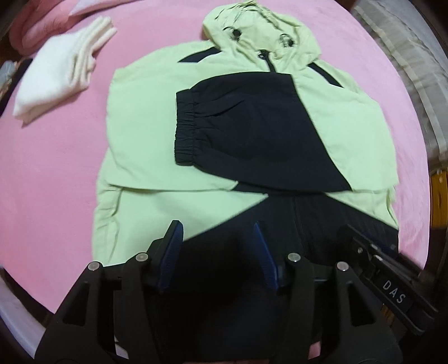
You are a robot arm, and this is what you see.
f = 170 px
How far does the camera sit from the spot at x=175, y=286? Use cm. Answer in JSON.
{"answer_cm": 18.7}
What depth would a depth sensor at the camera report for the black elastic cuff seen at x=184, y=131? Use cm. Answer in JSON.
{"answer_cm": 21.9}
In this picture, how far from the camera is the spot at x=184, y=184? Use cm. Answer in JSON.
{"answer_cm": 20.8}
Is the spot at x=325, y=216 less than 13 centimeters from the camera? Answer in JSON.
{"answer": false}
Range to the spot at x=318, y=233? Use cm. Answer in JSON.
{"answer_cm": 20.3}
Estimate how far the black elastic cuff seen at x=184, y=131 lies from the spot at x=318, y=233 in the physical scene. Use cm. Answer in JSON.
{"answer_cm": 23.1}
From this vantage point, how far off is the spot at x=288, y=47? Use cm. Answer in JSON.
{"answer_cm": 27.2}
In this picture, how far from the camera is the spot at x=250, y=119? Use cm. Answer in JSON.
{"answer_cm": 22.9}
